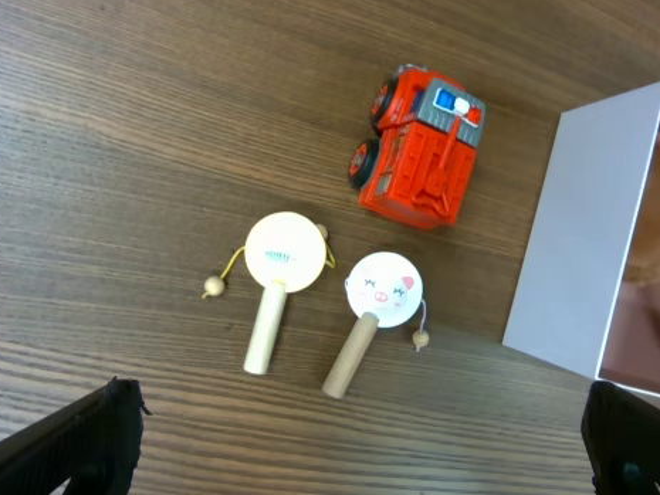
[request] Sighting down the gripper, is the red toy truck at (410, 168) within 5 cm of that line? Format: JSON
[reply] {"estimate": true}
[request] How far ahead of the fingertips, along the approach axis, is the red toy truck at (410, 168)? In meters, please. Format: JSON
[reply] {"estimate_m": 0.174}
